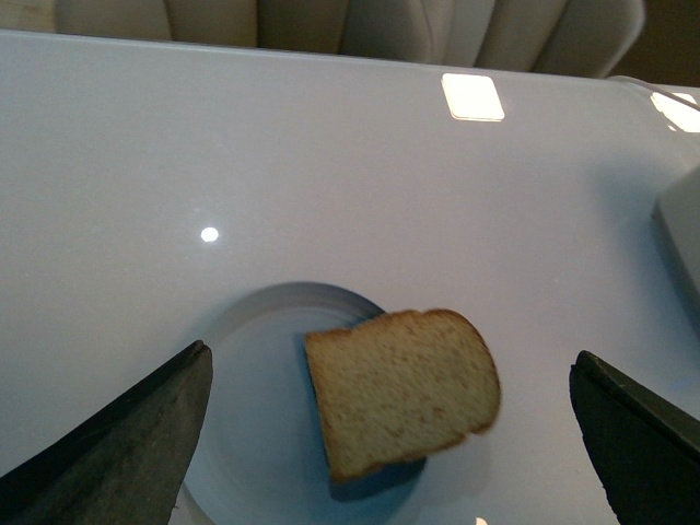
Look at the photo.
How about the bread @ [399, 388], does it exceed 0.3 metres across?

Nope.

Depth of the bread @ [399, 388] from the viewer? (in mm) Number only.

325

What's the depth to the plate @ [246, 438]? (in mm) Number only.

323

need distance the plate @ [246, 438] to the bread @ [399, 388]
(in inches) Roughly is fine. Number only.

5

